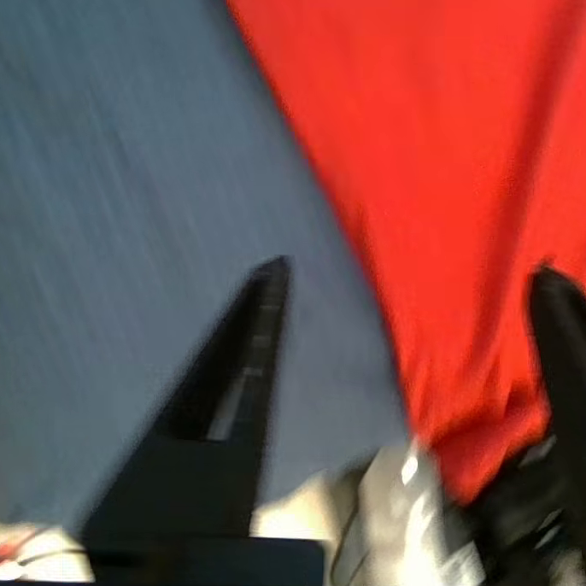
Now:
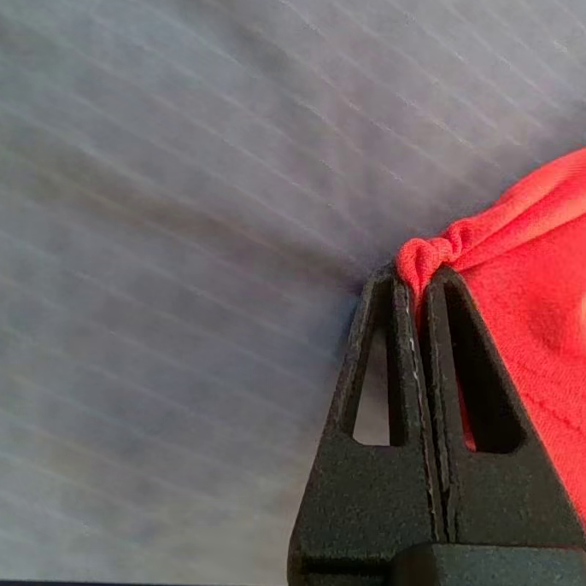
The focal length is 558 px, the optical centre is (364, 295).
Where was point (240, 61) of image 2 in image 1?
out of view
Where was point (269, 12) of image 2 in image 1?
out of view
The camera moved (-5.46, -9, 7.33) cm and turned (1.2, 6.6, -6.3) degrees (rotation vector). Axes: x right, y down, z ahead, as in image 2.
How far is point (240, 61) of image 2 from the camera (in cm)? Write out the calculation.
Match in image 1: out of view, so can't triangulate
Depth ≈ 9.8 cm
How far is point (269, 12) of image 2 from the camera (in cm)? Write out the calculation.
Match in image 1: out of view, so can't triangulate
Depth ≈ 9.9 cm
